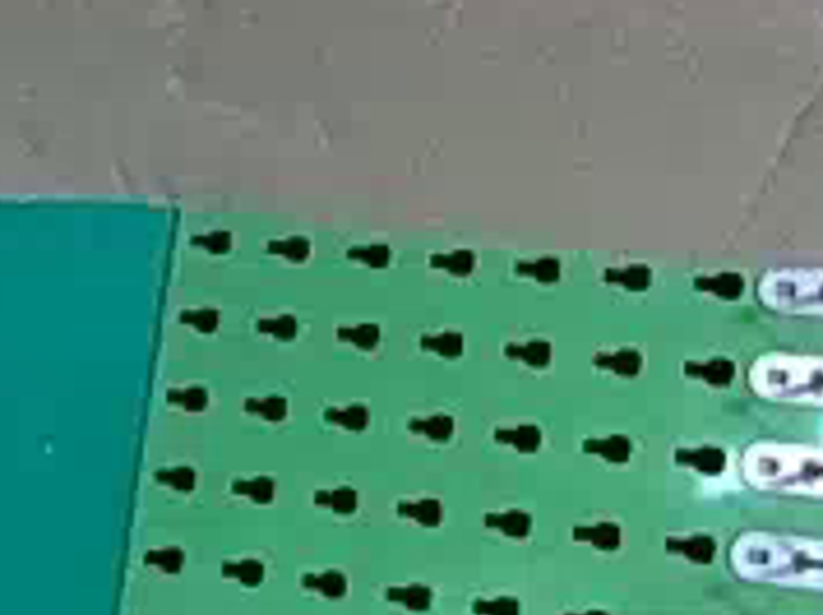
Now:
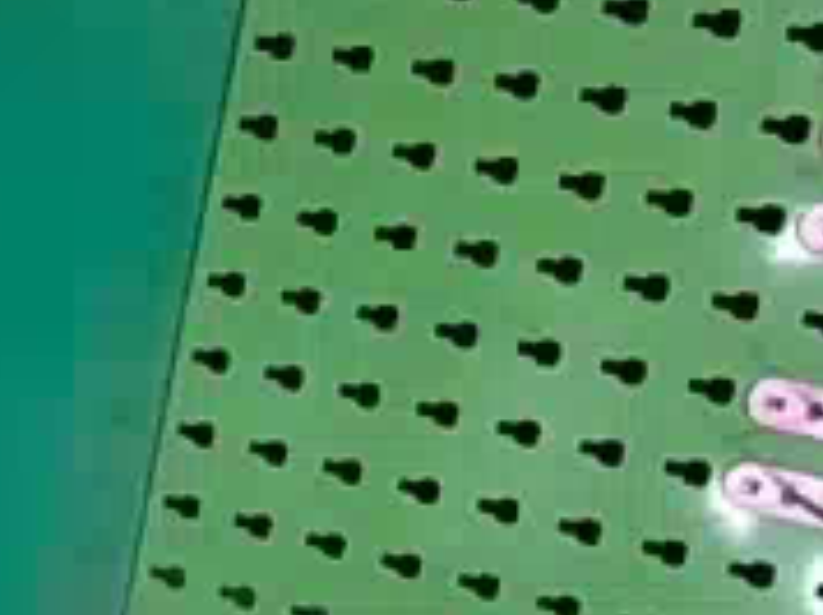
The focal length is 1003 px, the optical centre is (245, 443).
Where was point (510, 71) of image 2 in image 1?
[420, 421]
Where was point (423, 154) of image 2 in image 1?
[343, 501]
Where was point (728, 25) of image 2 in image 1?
[626, 362]
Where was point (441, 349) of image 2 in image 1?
out of view
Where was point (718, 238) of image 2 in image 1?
[651, 574]
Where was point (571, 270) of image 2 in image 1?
[507, 610]
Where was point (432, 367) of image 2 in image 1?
out of view
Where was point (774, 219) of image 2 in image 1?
[703, 547]
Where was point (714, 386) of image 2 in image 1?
out of view
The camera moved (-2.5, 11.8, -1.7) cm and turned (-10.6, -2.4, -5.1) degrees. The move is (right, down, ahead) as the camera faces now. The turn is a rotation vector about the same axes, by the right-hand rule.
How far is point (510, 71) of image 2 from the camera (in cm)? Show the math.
In image 1: (420, 421)
Lens distortion: small
With the camera's turn undone = (420, 421) rotated by (10.6, 2.4, 5.1) degrees = (477, 250)
Parallax in y = 250 - 71 = 179 px
Pixels from centre = 250 - 443 = -193 px
Depth = (focal length * move down - pixels from centre * move ahead) / parallax = (1003 * 11.8 - (-193) * (-1.7)) / 179 = (11835.4 - 328.1) / 179 = 11507.3 / 179 = 64.3 cm
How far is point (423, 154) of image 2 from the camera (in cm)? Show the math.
In image 1: (343, 501)
Lens distortion: small
With the camera's turn undone = (343, 501) rotated by (10.6, 2.4, 5.1) degrees = (389, 325)
Parallax in y = 325 - 154 = 171 px
Pixels from centre = 325 - 443 = -118 px
Depth = (focal length * move down - pixels from centre * move ahead) / parallax = (1003 * 11.8 - (-118) * (-1.7)) / 171 = (11835.4 - 200.6) / 171 = 11634.8 / 171 = 68.0 cm
